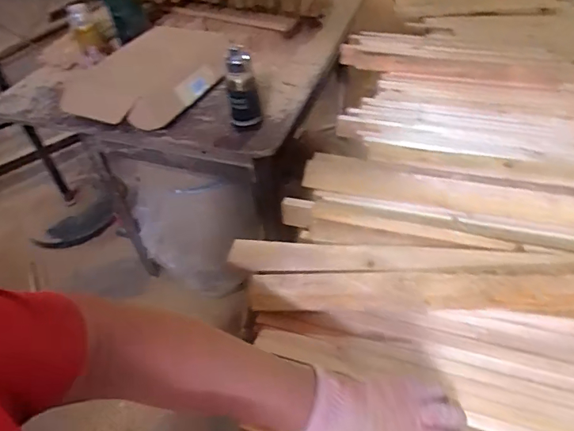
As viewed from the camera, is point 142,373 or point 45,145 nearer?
point 142,373

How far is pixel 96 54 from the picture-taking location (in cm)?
138.0

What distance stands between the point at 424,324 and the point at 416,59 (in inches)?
33.74

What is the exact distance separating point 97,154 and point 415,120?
940 millimetres

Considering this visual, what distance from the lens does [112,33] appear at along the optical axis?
1.321 metres

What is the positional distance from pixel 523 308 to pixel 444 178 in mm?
273

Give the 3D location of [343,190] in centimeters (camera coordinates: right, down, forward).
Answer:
(10.0, -4.4, 78.1)

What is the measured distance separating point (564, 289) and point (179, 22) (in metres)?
1.274

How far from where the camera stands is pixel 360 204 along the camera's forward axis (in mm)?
755

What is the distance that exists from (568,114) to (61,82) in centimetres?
138.7

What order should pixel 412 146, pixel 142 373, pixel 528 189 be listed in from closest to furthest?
1. pixel 142 373
2. pixel 528 189
3. pixel 412 146

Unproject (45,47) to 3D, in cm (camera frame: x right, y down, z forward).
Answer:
(-79.7, -55.3, 145.5)

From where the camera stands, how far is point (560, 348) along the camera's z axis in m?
0.546

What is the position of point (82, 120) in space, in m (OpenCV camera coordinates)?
(-0.523, -0.245, 1.129)

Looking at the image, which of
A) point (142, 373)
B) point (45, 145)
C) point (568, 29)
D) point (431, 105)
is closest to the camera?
point (142, 373)

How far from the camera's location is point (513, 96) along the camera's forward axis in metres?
1.061

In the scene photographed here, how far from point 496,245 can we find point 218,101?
0.804 meters

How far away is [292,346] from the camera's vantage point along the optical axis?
57.6 centimetres

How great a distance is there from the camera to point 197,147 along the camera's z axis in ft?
3.679

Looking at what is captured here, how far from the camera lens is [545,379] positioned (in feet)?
1.736

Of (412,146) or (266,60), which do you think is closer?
(412,146)

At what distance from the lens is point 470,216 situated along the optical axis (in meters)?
0.731
